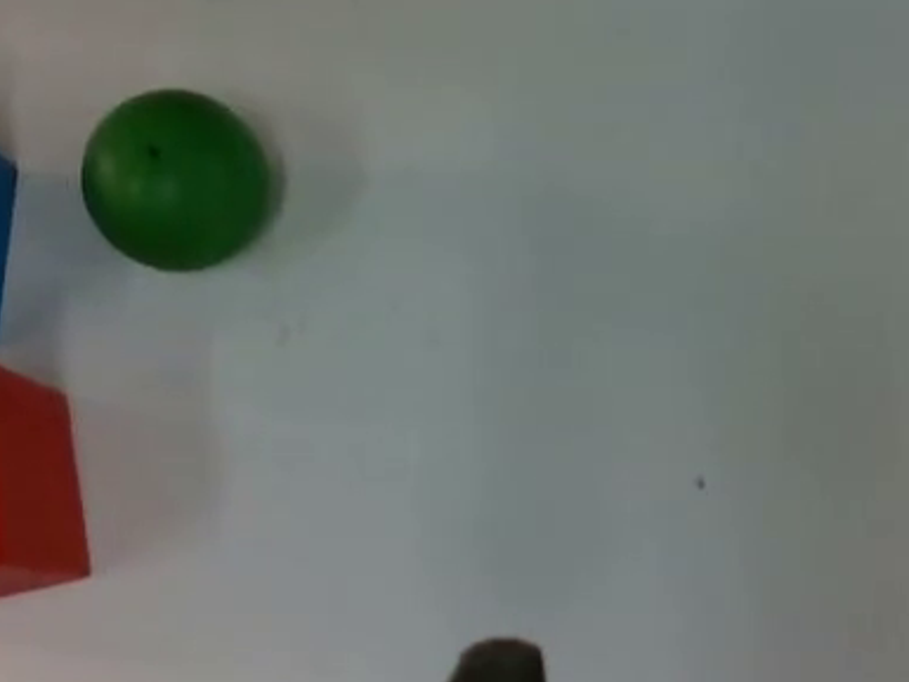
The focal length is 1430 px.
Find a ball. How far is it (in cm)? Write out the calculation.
Location: (178, 180)
Opposite edges: (108, 113), (245, 250)
Size in pixels = √((245 − 108)² + (250 − 113)²) = 194 px
True size ≈ 4.5 cm
Depth = focal length × true size ÷ size in pixels = 1430 × 4.5 ÷ 194 = 33.2 cm
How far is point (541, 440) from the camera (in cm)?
36.3
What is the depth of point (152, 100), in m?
0.35
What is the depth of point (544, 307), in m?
0.37
